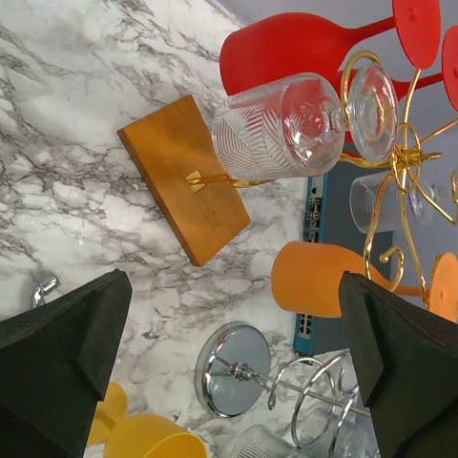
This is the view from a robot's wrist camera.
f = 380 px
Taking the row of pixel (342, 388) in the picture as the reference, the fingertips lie above it.
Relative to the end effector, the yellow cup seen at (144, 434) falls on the left.
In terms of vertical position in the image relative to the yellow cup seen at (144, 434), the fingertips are further up.
